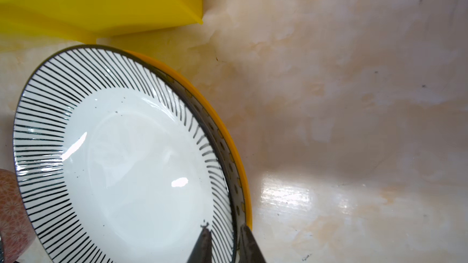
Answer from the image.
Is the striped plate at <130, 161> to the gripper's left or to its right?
Left.

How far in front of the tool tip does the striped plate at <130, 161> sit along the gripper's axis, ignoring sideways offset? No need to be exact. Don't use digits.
Six centimetres.

